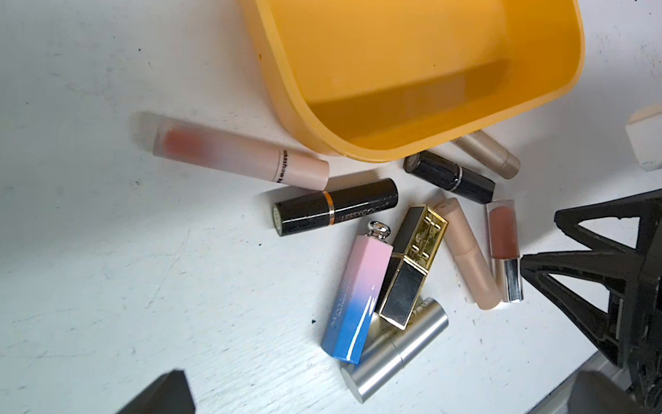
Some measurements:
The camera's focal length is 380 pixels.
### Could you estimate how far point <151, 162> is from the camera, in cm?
The camera is 21.5 centimeters from point <151, 162>.

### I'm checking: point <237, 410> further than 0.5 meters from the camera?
no

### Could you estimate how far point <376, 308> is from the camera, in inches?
It's roughly 9.4 inches from the lens.

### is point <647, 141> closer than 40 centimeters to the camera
yes

